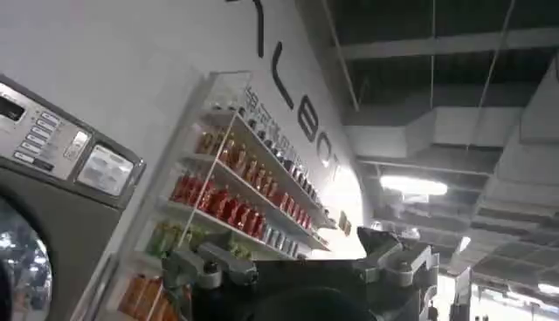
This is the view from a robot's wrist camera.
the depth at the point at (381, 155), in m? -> 5.47
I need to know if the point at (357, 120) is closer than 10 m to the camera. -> Yes.
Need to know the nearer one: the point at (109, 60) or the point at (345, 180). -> point at (109, 60)
